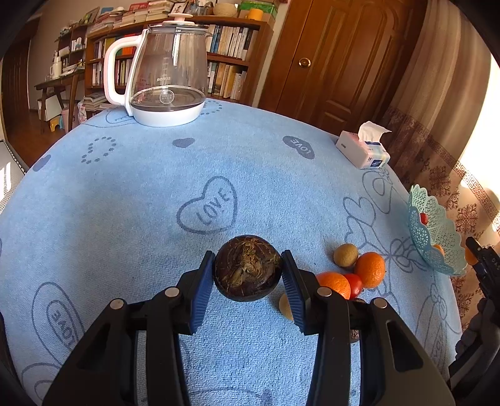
With equal real widths, which would appear narrower in the image: the small red fruit at (x=355, y=281) or the dark brown round fruit at (x=247, y=269)?
Options: the dark brown round fruit | the small red fruit
the small red fruit
If a card slides sideways across the lens and the dark brown round fruit at (x=247, y=269) is still visible after the small red fruit at (x=355, y=281) is hidden, which side did the card come from, left or right?
Options: left | right
right
For someone opposite the camera, to bring the dark brown round fruit at (x=247, y=269) closer to the small red fruit at (x=355, y=281), should I say move it to your left or right?
Options: right | left
left
